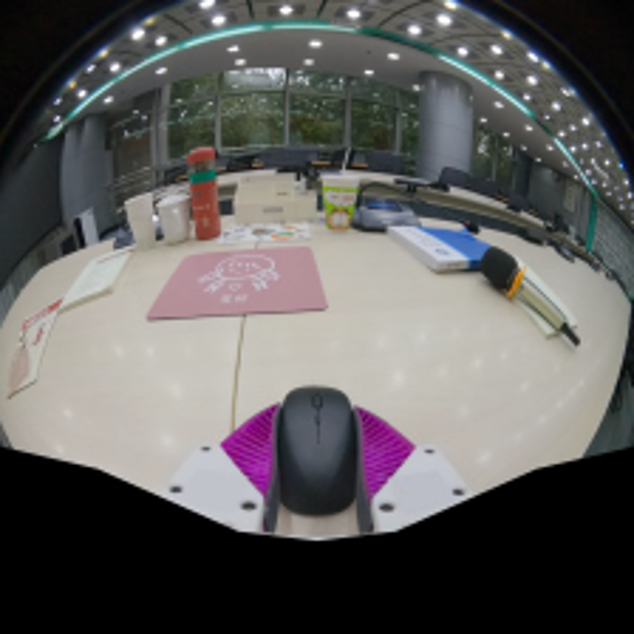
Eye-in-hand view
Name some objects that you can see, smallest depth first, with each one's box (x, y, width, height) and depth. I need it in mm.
1. black microphone: [481, 246, 99, 99], 355 mm
2. pink mouse pad: [147, 246, 181, 74], 379 mm
3. red bottle: [187, 147, 34, 94], 430 mm
4. white paper cup: [125, 192, 31, 57], 433 mm
5. blue and white book: [388, 226, 102, 46], 451 mm
6. white paper cup: [156, 195, 34, 48], 457 mm
7. white paper cup: [323, 175, 36, 54], 490 mm
8. colorful sticker sheet: [221, 224, 90, 19], 551 mm
9. beige box: [232, 173, 85, 51], 615 mm

